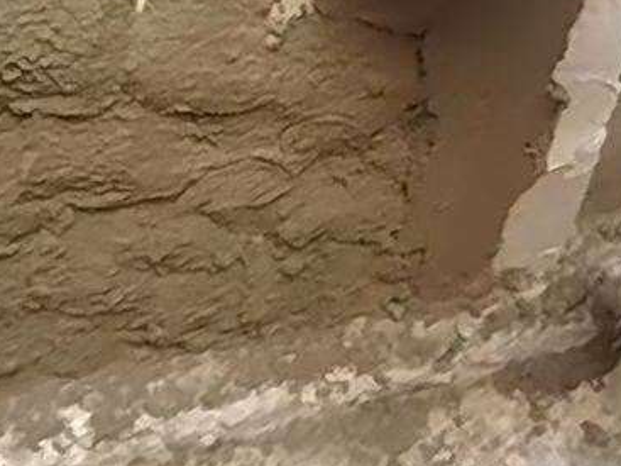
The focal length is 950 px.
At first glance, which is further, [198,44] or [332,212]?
[332,212]

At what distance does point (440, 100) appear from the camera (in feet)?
2.442

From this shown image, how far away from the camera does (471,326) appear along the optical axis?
956 millimetres

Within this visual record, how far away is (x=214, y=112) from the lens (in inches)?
27.06

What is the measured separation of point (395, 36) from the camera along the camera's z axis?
68.7cm

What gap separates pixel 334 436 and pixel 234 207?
11.68 inches

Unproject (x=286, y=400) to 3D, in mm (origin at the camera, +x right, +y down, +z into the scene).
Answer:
(-23, 160, 912)

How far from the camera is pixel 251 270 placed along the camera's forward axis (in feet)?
2.755

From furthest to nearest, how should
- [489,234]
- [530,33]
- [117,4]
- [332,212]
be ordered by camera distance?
[489,234] > [332,212] > [530,33] > [117,4]

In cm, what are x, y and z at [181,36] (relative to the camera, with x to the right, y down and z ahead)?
(-8.4, -12.8, 62.5)

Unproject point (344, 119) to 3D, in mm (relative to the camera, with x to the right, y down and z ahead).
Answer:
(26, -87, 730)

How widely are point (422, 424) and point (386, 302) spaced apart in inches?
5.24

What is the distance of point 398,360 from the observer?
0.939 m

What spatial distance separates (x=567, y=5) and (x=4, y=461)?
61.5 centimetres

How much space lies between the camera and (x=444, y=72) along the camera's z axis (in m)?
0.722

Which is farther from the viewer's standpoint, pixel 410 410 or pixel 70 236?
pixel 410 410

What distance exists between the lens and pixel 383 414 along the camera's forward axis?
96.0 centimetres

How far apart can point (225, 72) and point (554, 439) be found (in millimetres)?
531

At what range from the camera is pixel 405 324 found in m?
0.938

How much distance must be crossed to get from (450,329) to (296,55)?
38.7 cm

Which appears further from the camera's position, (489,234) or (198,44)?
(489,234)

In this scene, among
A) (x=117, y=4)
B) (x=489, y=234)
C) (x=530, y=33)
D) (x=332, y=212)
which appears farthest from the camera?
(x=489, y=234)
